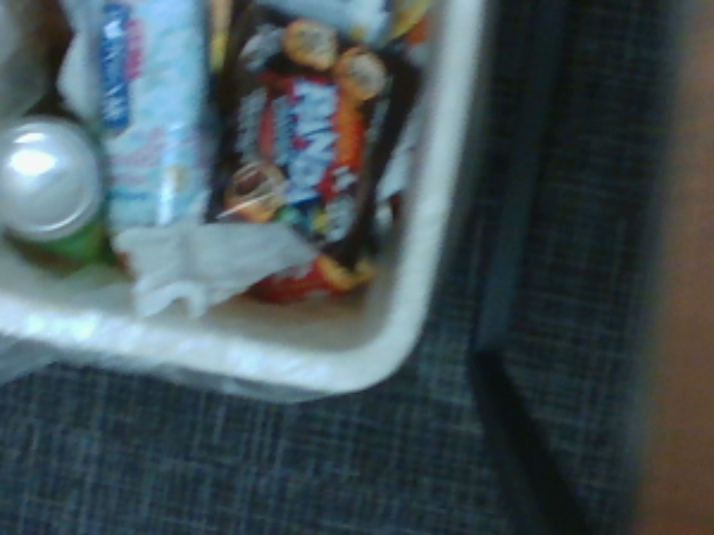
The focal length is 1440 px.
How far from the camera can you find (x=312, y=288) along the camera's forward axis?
68.1 cm

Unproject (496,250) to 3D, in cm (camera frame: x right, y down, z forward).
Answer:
(9.2, -1.1, 95.1)

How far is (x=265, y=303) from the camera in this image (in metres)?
0.667

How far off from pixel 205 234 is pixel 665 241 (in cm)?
41.7

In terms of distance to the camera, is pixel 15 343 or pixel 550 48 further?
pixel 550 48

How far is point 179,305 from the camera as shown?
2.038 ft

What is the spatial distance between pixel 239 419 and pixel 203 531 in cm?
8.3

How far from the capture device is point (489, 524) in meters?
1.002

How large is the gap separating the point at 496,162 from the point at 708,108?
0.755 meters

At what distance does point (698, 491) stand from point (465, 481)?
2.551ft

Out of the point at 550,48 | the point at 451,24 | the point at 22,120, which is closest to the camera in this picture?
the point at 451,24

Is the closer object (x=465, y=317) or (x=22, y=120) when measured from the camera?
(x=22, y=120)

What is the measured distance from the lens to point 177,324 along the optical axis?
603 mm

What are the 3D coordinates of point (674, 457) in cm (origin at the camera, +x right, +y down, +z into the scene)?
(5.1, 3.0, 22.9)

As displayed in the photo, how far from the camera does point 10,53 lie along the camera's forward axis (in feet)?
2.114

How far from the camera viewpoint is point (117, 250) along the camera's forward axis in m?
0.648

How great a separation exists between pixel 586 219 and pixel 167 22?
0.413m

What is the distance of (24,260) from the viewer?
0.644 meters

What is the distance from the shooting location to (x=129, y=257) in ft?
2.113

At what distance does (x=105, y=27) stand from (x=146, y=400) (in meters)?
0.389

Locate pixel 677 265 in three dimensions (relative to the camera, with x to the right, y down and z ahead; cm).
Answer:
(5.0, 0.0, 22.7)

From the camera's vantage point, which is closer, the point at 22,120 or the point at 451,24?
the point at 451,24

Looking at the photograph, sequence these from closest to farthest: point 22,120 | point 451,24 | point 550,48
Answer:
point 451,24
point 22,120
point 550,48
